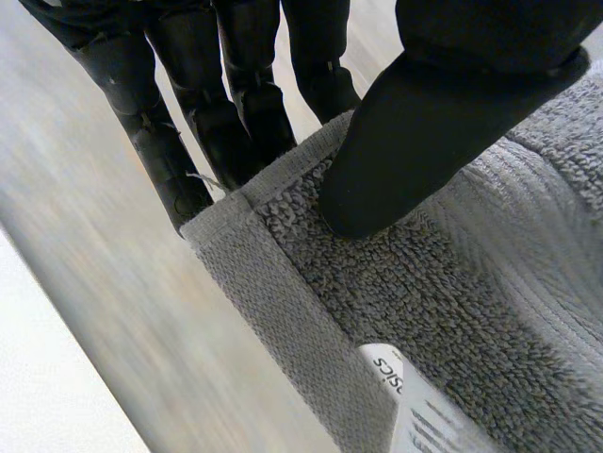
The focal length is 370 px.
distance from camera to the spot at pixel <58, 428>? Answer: Somewhere near 45.2 cm.
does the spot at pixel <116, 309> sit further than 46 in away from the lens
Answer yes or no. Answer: No
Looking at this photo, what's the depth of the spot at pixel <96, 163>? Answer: I'd say 54.0 cm.
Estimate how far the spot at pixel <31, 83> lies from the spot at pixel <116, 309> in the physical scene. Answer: About 35.5 cm.
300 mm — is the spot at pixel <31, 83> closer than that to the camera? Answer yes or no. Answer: No
